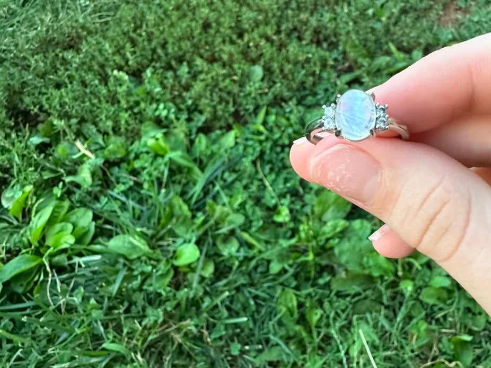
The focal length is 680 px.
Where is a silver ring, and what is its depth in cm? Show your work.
Location: (354, 119)
Opposite edges: (307, 125), (404, 123)
Size in pixels = sqrt((404 - 307)**2 + (125 - 123)**2) = 97 px
Actual size ~ 2.0 cm
Distance from the camera = focal length * actual size / size in pixels = 680 * 2.0 / 97 = 14.0 cm
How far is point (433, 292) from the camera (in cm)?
20.3
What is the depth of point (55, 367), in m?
0.182
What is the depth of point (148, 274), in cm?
20.3
